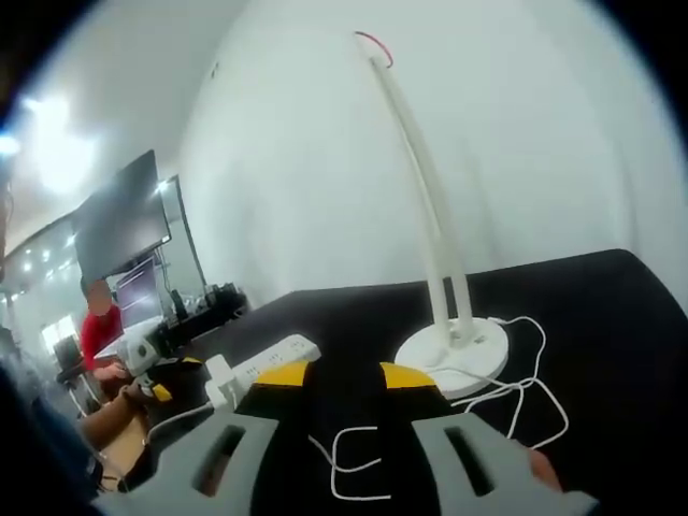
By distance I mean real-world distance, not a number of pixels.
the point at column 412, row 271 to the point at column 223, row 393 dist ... 53.8 centimetres.
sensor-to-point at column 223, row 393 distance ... 21.8 centimetres.
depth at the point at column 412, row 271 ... 61.4 centimetres.
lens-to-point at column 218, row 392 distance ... 25.9 centimetres.
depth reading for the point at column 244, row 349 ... 47.7 centimetres.
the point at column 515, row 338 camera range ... 21.4 centimetres.
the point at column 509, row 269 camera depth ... 41.7 centimetres.
